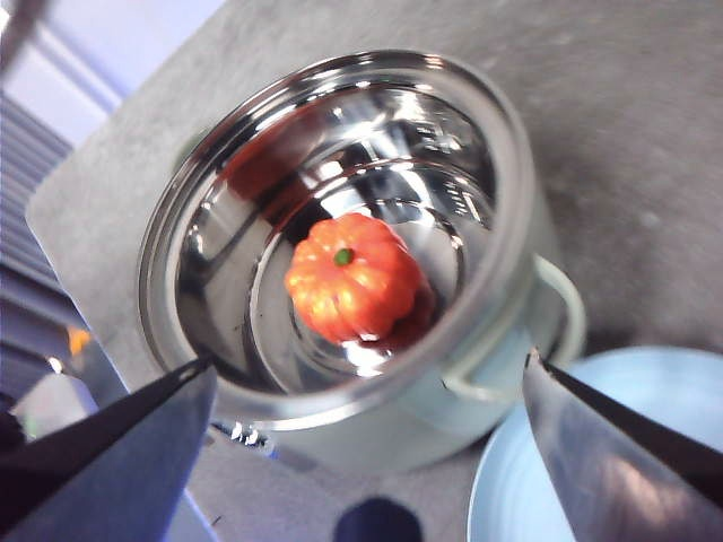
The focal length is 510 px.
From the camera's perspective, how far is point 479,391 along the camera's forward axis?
21.8 centimetres

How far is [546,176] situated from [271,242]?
21.4 cm

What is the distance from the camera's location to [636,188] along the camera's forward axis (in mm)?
355

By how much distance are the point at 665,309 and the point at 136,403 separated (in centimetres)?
31.0

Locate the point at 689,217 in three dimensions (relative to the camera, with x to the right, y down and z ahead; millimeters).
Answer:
(207, -34, 332)

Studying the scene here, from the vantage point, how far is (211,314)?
335mm

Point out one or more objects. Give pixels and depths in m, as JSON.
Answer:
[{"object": "plate", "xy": [521, 488], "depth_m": 0.297}, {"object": "orange pumpkin", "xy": [350, 277], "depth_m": 0.289}, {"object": "shiny pot", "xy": [260, 173], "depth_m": 0.364}]

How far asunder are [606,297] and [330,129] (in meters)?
0.214

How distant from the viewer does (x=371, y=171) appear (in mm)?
369

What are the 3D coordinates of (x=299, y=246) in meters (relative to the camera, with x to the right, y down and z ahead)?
(-0.044, -0.014, 0.316)

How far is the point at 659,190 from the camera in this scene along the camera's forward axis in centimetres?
34.8

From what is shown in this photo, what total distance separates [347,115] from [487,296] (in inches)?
7.14

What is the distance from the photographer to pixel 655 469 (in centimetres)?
8.1

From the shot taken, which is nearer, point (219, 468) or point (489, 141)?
point (489, 141)

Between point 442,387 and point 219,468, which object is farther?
point 219,468

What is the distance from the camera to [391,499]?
1.075 ft

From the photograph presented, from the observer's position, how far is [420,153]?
0.343m

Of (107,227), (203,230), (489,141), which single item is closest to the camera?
(489,141)
